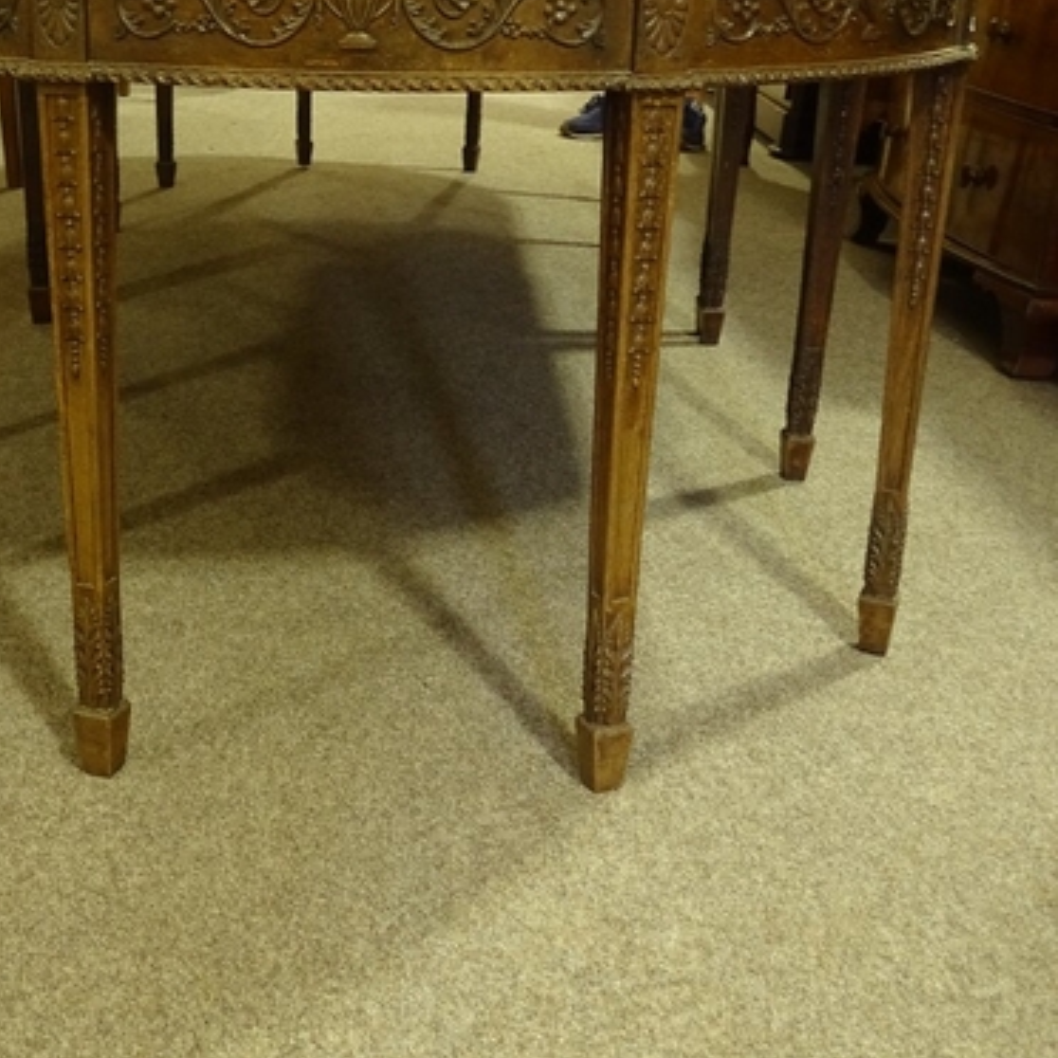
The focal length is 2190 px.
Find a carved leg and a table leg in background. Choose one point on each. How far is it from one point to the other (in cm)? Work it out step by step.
Carved leg: at (624, 410), depth ≈ 205.0 cm
Table leg in background: at (911, 339), depth ≈ 228.2 cm
Difference across the image ≈ 33.8 cm
Depth difference = 228.2 - 205.0 = 23.2 cm
Straight-line distance = sqrt(difference across the image^2 + depth difference^2) = sqrt(33.8^2 + 23.2^2) = 41.0 cm
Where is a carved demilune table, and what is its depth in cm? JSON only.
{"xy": [376, 29], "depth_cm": 189.5}
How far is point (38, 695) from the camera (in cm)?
228.2
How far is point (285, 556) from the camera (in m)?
2.598
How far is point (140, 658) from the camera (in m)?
2.362
